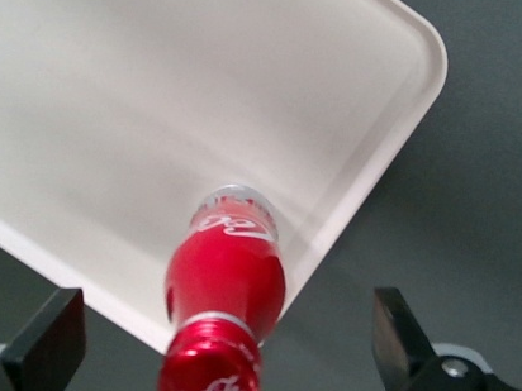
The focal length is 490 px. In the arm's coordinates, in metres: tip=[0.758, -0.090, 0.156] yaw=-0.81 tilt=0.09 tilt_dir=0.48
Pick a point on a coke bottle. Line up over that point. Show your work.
Coke bottle: pixel (223, 280)
Going straight down, the gripper lands at: (227, 260)
Offset right in the image ≈ -0.001 m
Offset up in the image ≈ -0.004 m
Image right, in the arm's axes = (cos(yaw), sin(yaw)) = (cos(-0.81), sin(-0.81)) = (0.689, -0.724)
Image up, in the arm's axes = (-sin(yaw), cos(yaw)) = (0.724, 0.689)
Move = offset right × image right + offset up × image up = -0.001 × (0.689, -0.724) + (-0.004) × (0.724, 0.689) = (-0.004, -0.002) m
Goal = tip + move = (0.758, -0.090) + (-0.004, -0.002) = (0.754, -0.092) m
Length of the move = √((-0.004)² + (-0.002)²) = 0.004 m
Already lined up (within 0.02 m)? 0.004 < 0.02, so yes
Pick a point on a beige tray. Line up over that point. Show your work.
Beige tray: pixel (96, 39)
Going straight down, the gripper lands at: (227, 260)
Offset right in the image ≈ -0.085 m
Offset up in the image ≈ 0.105 m
Image right, in the arm's axes = (cos(yaw), sin(yaw)) = (cos(-0.81), sin(-0.81)) = (0.689, -0.724)
Image up, in the arm's axes = (-sin(yaw), cos(yaw)) = (0.724, 0.689)
Move = offset right × image right + offset up × image up = -0.085 × (0.689, -0.724) + 0.105 × (0.724, 0.689) = (0.017, 0.134) m
Goal = tip + move = (0.758, -0.090) + (0.017, 0.134) = (0.775, 0.044) m
Length of the move = √(0.017² + 0.134²) = 0.135 m
Already lined up (within 0.02 m)? 0.135 ≥ 0.02, so no
